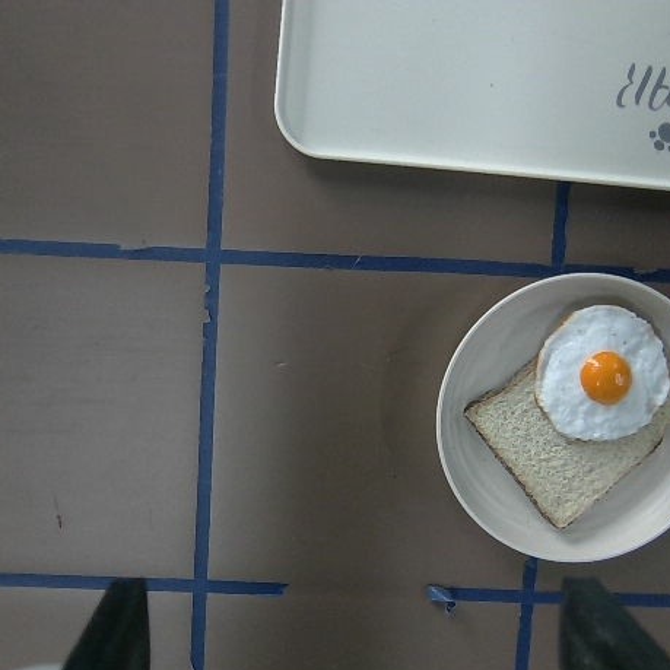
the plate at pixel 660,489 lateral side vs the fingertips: Right
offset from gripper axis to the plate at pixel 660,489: Right 0.25 metres and down 0.07 metres
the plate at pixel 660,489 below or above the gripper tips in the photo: Above
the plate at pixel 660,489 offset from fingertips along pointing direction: 0.31 metres
